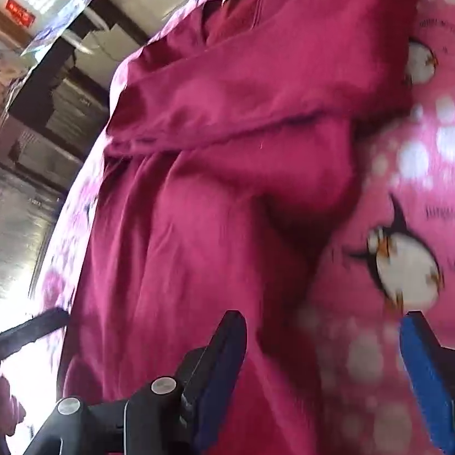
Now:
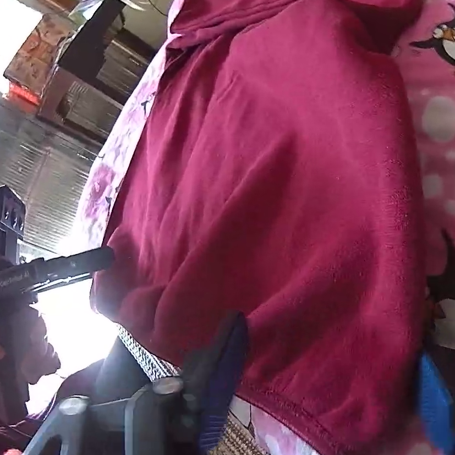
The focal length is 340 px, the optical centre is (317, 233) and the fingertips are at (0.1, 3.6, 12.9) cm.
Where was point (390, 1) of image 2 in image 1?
[325, 181]
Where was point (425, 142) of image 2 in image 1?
[346, 388]
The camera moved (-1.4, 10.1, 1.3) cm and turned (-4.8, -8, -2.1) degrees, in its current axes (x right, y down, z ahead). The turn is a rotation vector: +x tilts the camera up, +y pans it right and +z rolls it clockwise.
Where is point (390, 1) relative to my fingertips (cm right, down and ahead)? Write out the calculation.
Same point in image 1: (325, 181)
Lens distortion: too large to triangulate
Depth ≈ 17.4 cm
Right of the camera ≈ 4.6 cm
Down from the camera ≈ -14.6 cm
Offset = (right, down, depth) − fingertips = (4.6, -14.6, 17.4) − (0.1, 3.6, 12.9) = (4.5, -18.2, 4.5) cm
If I closed now, would that point be between the fingertips? no
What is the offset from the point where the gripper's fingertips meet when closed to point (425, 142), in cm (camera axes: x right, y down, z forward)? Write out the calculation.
Same point in image 1: (346, 388)
Lens distortion: noticeable, but triangulation still works here
Without the rotation = (346, 388) rotated by (4.8, 8, 2.1) degrees = (388, 359)
Shift in y = 359 − 142 = 217 px
Pixels from centre = 359 − 233 = 126 px
Depth = (focal length × move down − pixels from centre × move ahead) / shift = (340 × 10.1 − 126 × 1.3) / 217 = (3434 − 163.8) / 217 = 3270.2 / 217 = 15.1 cm
Right of the camera ≈ 5.1 cm
Down from the camera ≈ -4.3 cm
Offset = (right, down, depth) − fingertips = (5.1, -4.3, 15.1) − (0.1, 3.6, 12.9) = (5.0, -7.9, 2.2) cm
If I closed now, would that point be between the fingertips? no
